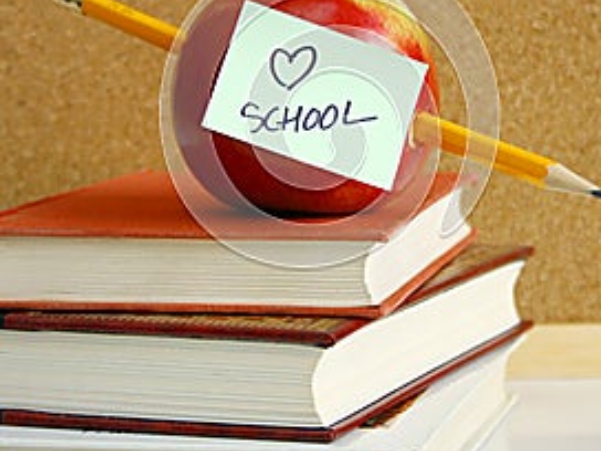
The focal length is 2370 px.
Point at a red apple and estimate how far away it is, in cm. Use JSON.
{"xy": [264, 164], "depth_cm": 68.3}
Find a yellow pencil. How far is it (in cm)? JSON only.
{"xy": [420, 122], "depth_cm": 68.8}
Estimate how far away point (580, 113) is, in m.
0.828
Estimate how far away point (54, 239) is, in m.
0.689
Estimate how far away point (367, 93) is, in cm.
67.9
